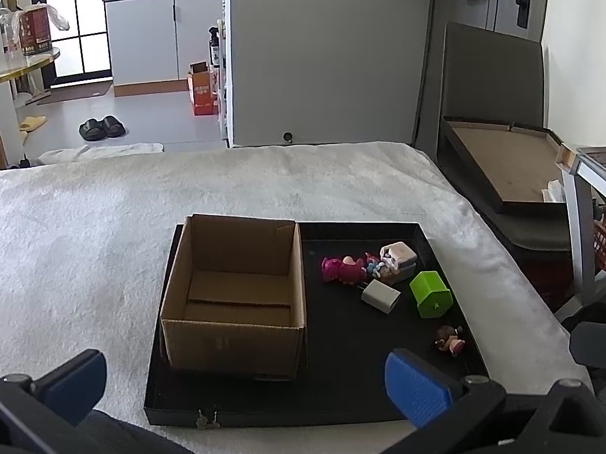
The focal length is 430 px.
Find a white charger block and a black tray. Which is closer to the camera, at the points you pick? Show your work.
White charger block: at (380, 297), depth ≈ 56.6 cm
Black tray: at (328, 402), depth ≈ 45.3 cm
Depths: 45.3 < 56.6
Answer: black tray
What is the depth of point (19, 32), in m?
1.043
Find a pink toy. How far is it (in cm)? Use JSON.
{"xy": [340, 268], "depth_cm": 60.2}
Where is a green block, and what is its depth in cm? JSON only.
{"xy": [430, 295], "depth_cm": 53.2}
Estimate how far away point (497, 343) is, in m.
0.503
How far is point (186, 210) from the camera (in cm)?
79.3
